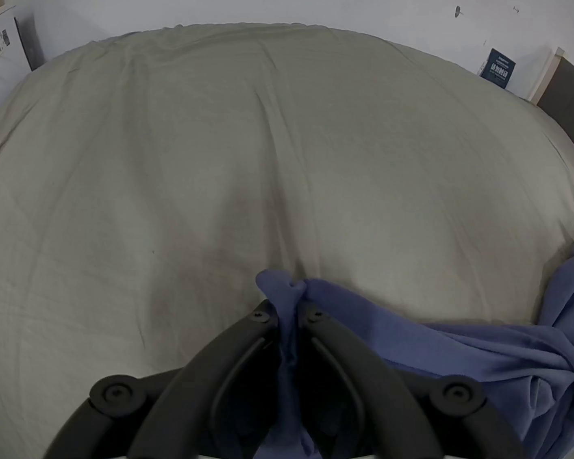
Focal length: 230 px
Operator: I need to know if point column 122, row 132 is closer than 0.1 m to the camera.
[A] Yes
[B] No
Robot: [B] No
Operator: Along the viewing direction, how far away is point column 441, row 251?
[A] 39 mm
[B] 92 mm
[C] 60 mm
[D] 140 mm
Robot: [D] 140 mm
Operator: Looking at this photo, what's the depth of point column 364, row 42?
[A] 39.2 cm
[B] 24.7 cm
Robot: [A] 39.2 cm
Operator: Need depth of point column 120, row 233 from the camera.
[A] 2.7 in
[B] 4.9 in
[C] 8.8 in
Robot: [B] 4.9 in
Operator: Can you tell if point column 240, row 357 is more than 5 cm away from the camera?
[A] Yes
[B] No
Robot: [A] Yes
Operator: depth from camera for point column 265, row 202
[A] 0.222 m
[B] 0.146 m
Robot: [B] 0.146 m
